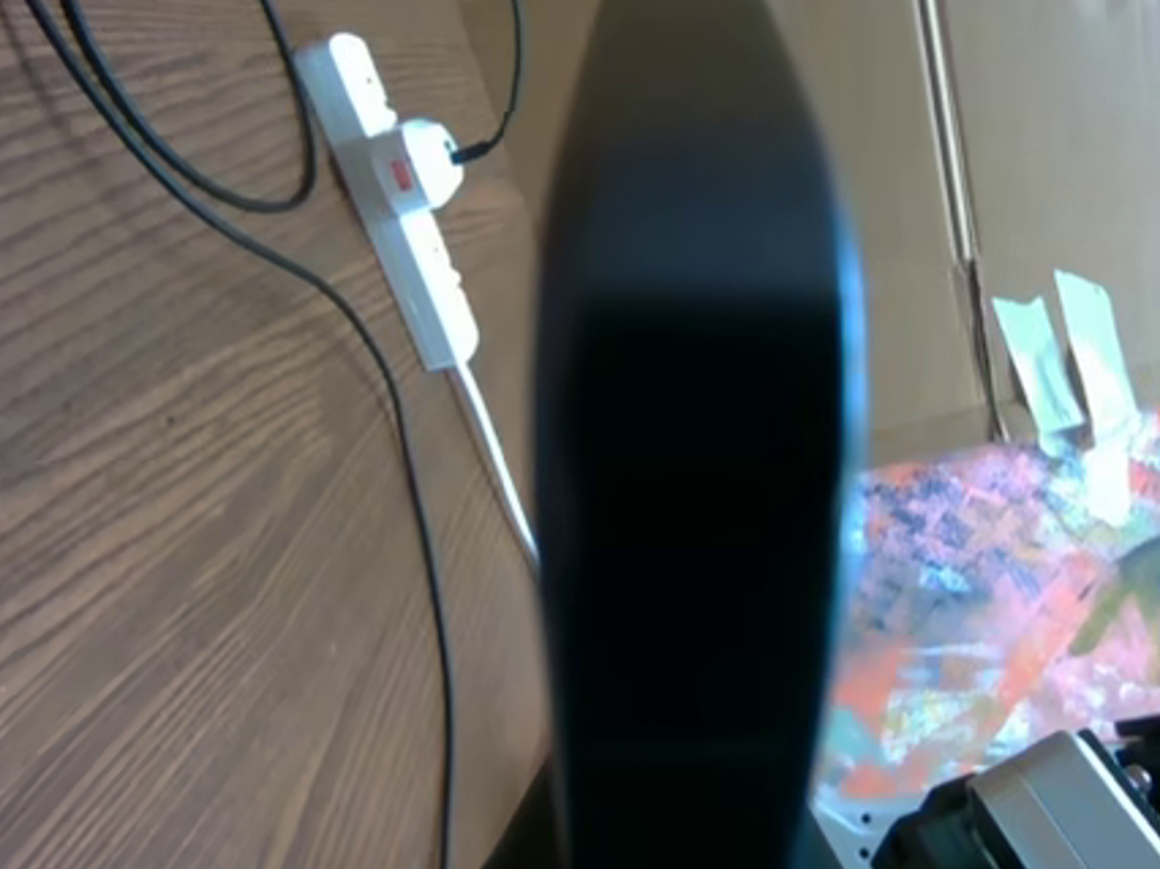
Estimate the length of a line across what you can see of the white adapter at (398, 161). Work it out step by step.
Real size ≈ 20.5 cm
Edge pixels: (344, 34), (477, 344)
Size in the image = sqrt((477 - 344)^2 + (344 - 34)^2) = 337 px
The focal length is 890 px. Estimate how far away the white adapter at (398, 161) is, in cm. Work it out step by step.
Depth = focal length * real size / size in the image = 890 * 20.5 / 337 = 54.1 cm
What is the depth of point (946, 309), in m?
0.979
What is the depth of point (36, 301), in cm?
28.8
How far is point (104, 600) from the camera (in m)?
0.287
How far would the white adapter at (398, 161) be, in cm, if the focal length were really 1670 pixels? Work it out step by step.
Depth = focal length * real size / size in the image = 1670 * 20.5 / 337 = 101.6 cm
